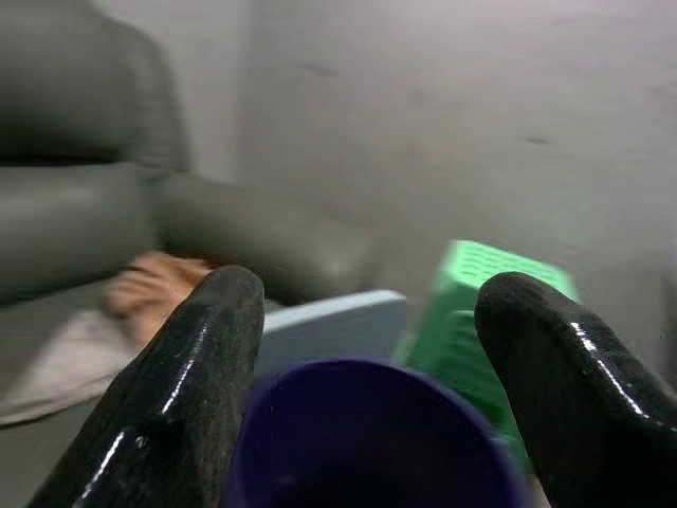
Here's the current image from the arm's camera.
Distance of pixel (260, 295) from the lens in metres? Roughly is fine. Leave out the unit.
0.10
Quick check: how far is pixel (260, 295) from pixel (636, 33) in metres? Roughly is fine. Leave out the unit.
1.10
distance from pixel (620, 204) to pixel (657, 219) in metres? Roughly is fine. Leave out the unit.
0.08
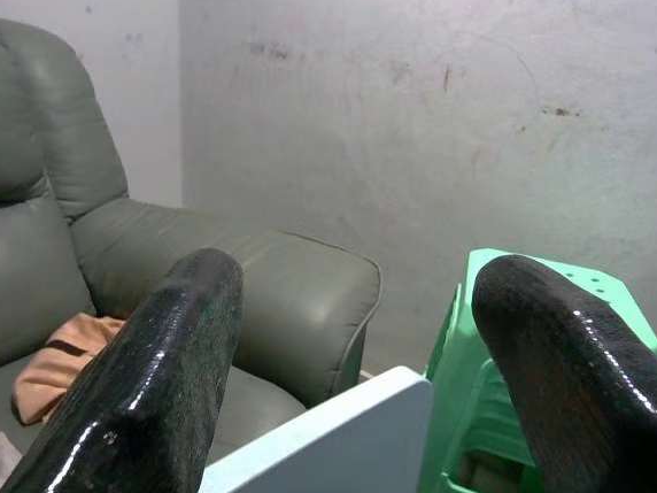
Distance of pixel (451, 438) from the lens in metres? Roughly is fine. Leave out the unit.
0.74
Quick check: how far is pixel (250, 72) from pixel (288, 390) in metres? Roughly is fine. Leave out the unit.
0.85
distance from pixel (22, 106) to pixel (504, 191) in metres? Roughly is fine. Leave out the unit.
0.92
